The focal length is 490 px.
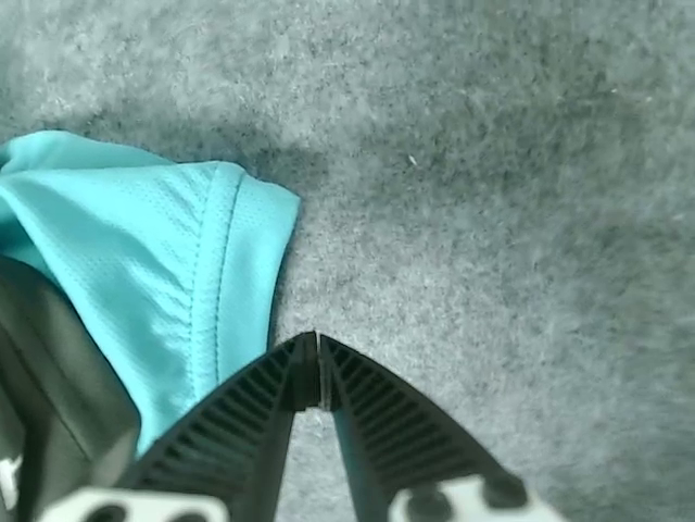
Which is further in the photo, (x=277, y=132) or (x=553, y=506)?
(x=553, y=506)

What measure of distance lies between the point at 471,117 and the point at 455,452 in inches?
4.34

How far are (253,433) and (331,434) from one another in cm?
10.2

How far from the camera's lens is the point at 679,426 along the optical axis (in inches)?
6.91

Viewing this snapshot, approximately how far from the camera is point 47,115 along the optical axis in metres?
0.168

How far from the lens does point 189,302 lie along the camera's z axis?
0.142 meters

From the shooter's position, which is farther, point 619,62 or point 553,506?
point 553,506

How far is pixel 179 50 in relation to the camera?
16.0 cm

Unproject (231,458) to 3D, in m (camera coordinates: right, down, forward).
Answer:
(-0.019, 0.033, 0.084)

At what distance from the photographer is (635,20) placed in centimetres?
14.9

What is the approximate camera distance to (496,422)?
18.0cm

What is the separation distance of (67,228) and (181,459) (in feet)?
0.245

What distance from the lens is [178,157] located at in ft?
0.549

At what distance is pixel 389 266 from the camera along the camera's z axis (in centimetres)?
17.0

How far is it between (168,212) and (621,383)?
16.1 cm

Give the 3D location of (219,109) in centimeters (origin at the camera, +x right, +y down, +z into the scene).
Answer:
(-4.2, -5.1, 16.3)
